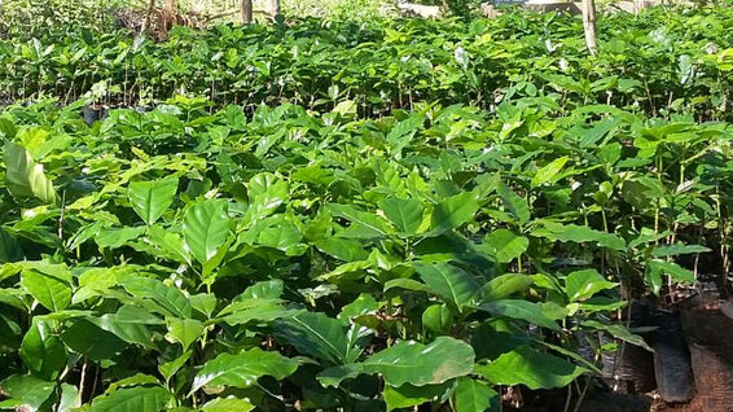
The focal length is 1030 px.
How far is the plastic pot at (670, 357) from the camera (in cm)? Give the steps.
Edge pixels: (662, 310), (678, 404)
Physical span: about 27.8 cm
Span in pixels = sqrt((678 - 662)^2 + (404 - 310)^2) = 95 px
Distance = focal length * physical span / span in pixels = 1030 * 27.8 / 95 = 301.4 cm
